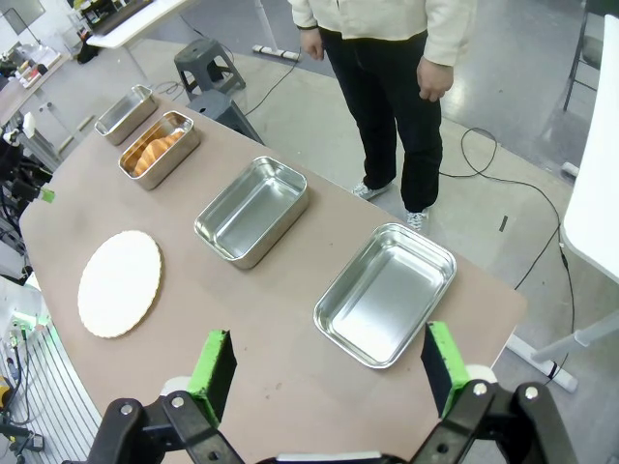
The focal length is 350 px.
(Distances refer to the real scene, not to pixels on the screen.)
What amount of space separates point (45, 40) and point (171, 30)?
1.62 m

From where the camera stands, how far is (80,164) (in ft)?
2.70

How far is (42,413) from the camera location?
648mm

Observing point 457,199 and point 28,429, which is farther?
point 457,199

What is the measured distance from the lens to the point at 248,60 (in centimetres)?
228.9

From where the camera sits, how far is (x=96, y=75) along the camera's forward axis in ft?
9.54

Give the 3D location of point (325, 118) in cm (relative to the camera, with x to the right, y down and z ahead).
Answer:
(11.2, -66.2, 179.2)

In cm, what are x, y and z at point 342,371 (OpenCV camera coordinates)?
(5.2, 17.4, 45.5)

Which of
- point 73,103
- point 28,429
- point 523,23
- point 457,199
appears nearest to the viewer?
point 28,429

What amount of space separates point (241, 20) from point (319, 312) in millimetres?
3097

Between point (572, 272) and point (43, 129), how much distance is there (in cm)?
399.1

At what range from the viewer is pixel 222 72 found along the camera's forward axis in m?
2.07

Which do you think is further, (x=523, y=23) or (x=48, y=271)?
(x=523, y=23)

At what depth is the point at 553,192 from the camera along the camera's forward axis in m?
1.27

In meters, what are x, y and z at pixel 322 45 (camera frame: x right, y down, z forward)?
(0.049, -0.524, 0.838)

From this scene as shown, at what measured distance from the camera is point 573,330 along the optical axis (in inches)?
40.29

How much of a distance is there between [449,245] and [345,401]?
107.9cm

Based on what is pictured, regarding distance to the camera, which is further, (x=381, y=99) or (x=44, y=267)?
(x=381, y=99)

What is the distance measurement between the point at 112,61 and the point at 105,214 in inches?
129.56

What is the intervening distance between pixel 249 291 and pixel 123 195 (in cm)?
39.3

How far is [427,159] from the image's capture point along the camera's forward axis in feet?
3.40

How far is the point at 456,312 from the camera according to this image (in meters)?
0.45

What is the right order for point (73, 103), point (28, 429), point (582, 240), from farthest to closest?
point (73, 103), point (28, 429), point (582, 240)
